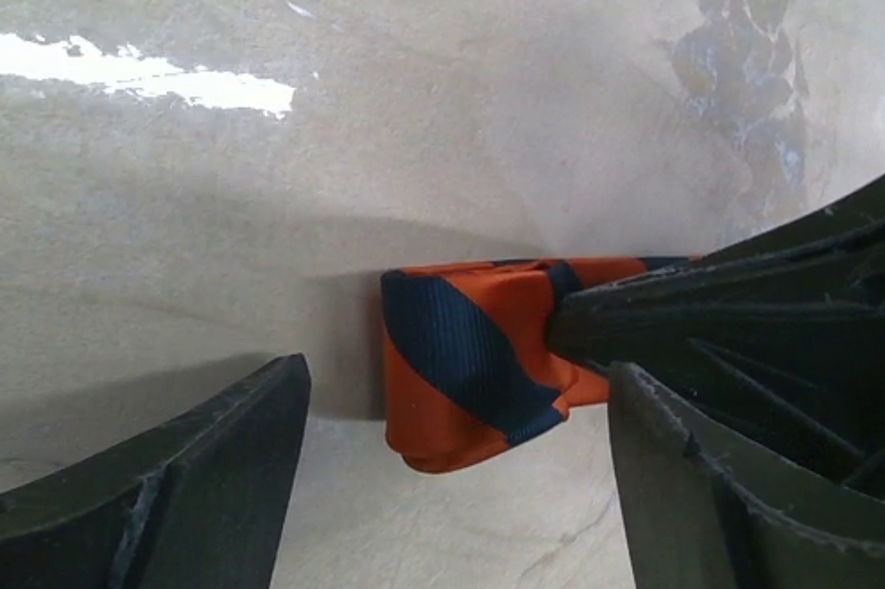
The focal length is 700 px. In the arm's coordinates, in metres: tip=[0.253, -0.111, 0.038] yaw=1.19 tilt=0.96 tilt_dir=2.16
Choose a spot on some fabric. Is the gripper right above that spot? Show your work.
Fabric: at (475, 382)
Spot straight below the gripper: (421, 361)
Error right in the image ≈ 0.013 m
Error up in the image ≈ -0.006 m
Image right, in the arm's axes = (cos(yaw), sin(yaw)) = (cos(1.19), sin(1.19)) = (0.372, 0.928)
Image up, in the arm's axes = (-sin(yaw), cos(yaw)) = (-0.928, 0.372)
Move = error right * image right + error up * image up = 0.013 * (0.372, 0.928) + (-0.006) * (-0.928, 0.372) = (0.010, 0.010) m
New position = tip + move = (0.253, -0.111) + (0.010, 0.010) = (0.263, -0.101) m
Distance to move = sqrt(0.010^2 + 0.010^2) = 0.014 m
Lined up (within 0.02 m)? 0.014 < 0.02, so yes
